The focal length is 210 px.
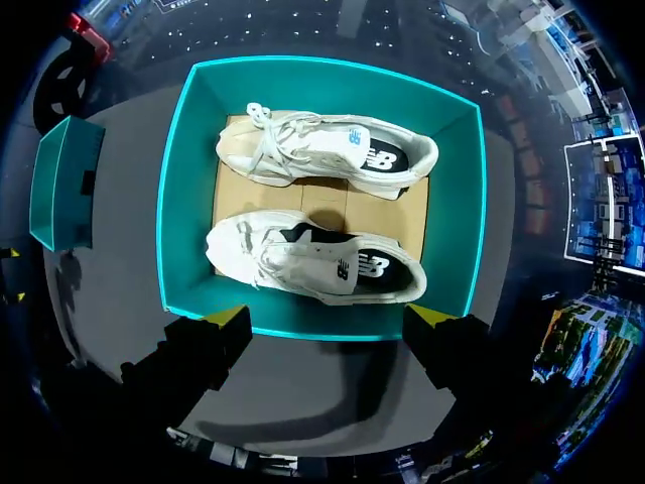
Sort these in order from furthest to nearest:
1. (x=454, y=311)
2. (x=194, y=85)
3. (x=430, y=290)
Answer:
(x=430, y=290) → (x=454, y=311) → (x=194, y=85)

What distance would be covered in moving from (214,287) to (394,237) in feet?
0.937

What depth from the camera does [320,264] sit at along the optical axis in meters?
0.231

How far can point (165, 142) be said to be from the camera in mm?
294

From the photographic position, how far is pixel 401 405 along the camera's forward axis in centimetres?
38.2

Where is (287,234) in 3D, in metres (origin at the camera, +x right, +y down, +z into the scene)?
(-0.047, 0.002, 0.252)

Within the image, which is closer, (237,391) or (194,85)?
(194,85)

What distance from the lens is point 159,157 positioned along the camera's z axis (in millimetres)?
295

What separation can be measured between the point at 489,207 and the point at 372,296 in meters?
0.346

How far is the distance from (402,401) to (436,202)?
1.550 feet

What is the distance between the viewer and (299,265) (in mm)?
230

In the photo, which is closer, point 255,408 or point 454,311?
point 454,311

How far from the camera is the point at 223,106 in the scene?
0.866 feet

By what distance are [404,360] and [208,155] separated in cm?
51.6

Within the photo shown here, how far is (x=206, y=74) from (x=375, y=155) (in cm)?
25.5

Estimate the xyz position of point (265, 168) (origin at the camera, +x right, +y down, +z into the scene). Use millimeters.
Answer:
(-75, -78, 247)

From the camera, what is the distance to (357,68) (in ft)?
0.599

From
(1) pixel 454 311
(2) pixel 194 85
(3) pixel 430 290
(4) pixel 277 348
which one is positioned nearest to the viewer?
(2) pixel 194 85

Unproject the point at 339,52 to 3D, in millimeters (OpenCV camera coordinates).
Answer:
(23, -349, 308)

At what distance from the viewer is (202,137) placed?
0.233 metres

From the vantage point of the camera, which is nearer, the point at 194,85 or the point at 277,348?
the point at 194,85

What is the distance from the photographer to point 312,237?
9.58 inches

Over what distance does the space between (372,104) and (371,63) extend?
0.542 ft
